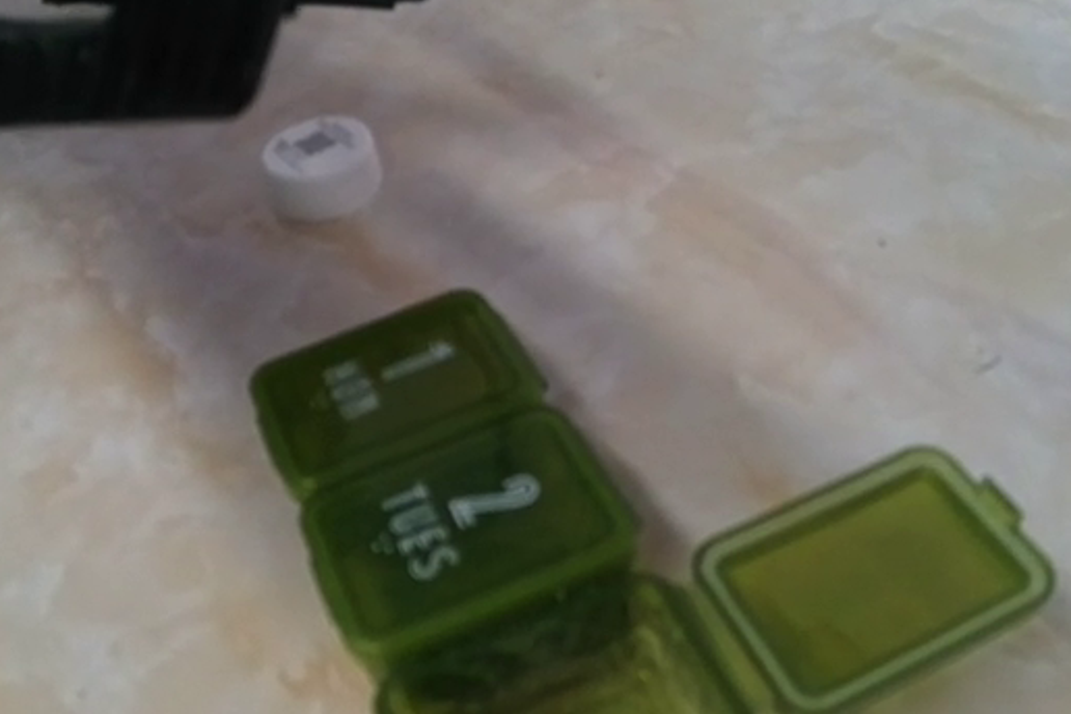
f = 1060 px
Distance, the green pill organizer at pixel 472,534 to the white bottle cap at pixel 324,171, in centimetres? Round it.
around 12 centimetres
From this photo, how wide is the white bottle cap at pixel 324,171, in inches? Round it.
around 1 inch
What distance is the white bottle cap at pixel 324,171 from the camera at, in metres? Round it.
around 0.22 metres
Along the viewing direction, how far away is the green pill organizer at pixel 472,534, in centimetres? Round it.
around 13 centimetres
